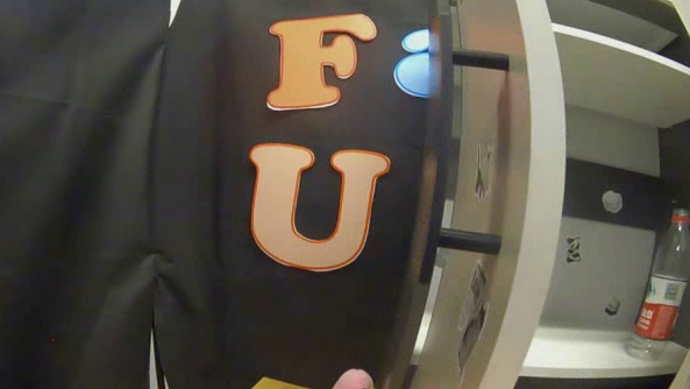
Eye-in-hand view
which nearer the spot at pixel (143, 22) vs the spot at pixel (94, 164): the spot at pixel (94, 164)
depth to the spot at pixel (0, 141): 396 millimetres
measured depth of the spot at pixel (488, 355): 131 millimetres
